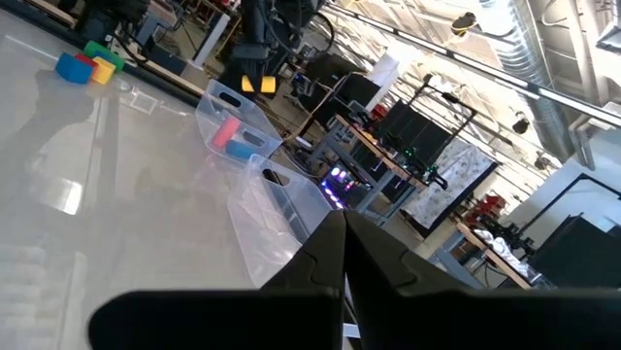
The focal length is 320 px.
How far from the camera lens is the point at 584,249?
8.379 feet

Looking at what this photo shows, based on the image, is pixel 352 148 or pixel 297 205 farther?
pixel 352 148

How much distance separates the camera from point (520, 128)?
4.863 metres

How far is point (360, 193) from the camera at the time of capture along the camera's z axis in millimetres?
3443

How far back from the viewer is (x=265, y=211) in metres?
0.524

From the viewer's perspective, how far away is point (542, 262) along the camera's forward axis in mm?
2636

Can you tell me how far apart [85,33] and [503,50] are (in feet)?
14.175

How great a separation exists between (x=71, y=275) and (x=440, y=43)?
550.9 centimetres

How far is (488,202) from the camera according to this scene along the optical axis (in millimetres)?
4767

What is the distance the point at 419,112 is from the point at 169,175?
422.2cm

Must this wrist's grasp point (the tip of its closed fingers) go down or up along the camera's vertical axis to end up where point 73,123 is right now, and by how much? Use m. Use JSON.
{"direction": "up", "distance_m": 0.082}

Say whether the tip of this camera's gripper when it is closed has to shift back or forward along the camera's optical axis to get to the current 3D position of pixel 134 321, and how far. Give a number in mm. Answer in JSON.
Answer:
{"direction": "back", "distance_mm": 74}

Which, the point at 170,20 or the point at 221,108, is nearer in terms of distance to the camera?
the point at 221,108

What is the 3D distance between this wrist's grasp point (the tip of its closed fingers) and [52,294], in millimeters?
228

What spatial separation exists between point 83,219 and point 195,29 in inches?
196.23

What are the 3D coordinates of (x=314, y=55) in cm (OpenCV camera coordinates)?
(8.8, -183.9, 482.5)

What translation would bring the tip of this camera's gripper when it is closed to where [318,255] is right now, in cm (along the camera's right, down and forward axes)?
(-0.8, 0.0, -3.8)

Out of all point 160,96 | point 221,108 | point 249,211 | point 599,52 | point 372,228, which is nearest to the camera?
point 372,228

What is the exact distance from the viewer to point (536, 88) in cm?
375.0

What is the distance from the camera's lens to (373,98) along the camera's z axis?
14.484 ft

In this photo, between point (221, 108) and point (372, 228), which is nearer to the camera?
point (372, 228)

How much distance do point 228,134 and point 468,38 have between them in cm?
495.8

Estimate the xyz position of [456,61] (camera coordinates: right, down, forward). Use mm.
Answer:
(2160, -1659, 4552)

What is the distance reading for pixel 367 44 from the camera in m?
5.179

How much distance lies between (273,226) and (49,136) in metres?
0.305

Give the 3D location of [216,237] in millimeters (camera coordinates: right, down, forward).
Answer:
(-114, 77, 384)

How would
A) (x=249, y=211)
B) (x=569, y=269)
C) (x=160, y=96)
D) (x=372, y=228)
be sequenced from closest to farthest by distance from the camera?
1. (x=372, y=228)
2. (x=249, y=211)
3. (x=160, y=96)
4. (x=569, y=269)
